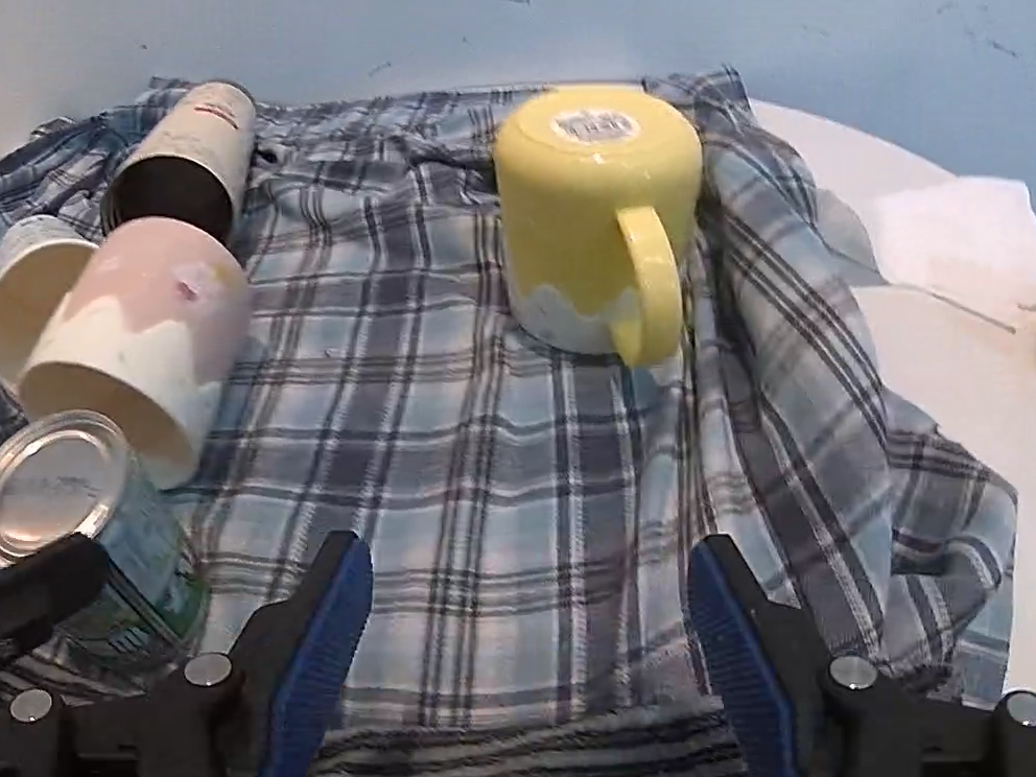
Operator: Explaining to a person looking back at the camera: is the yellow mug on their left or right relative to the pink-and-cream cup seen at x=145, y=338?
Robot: Left.
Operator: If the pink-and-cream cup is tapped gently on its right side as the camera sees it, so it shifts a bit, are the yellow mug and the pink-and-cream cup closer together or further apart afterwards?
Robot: Further apart.
